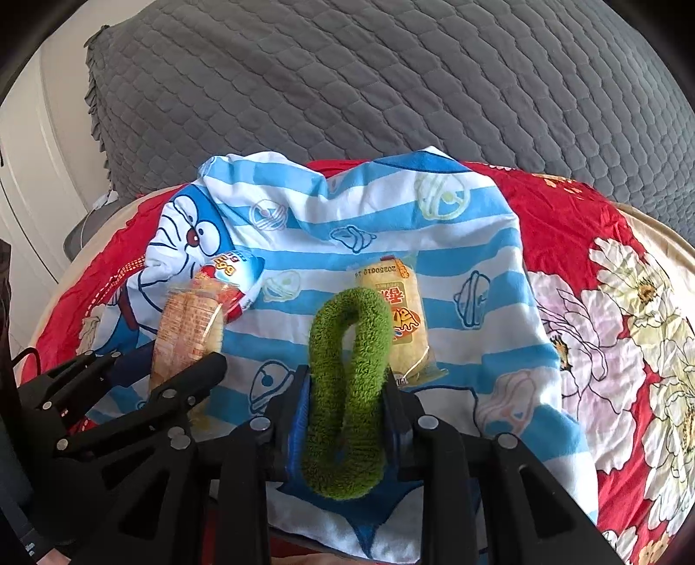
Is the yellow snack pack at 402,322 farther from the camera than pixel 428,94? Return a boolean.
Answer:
False
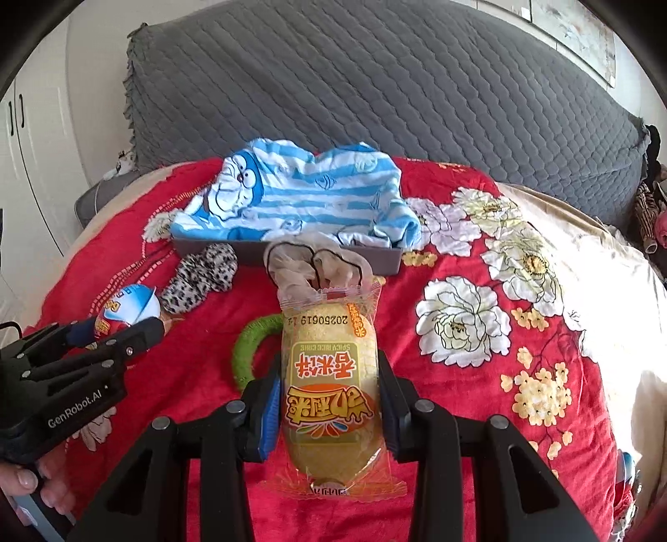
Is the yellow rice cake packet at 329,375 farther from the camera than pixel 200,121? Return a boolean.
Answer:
False
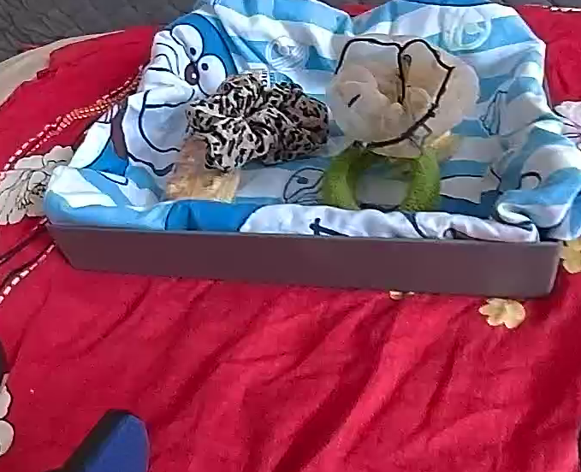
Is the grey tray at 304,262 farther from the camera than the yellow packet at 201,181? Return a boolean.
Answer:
False
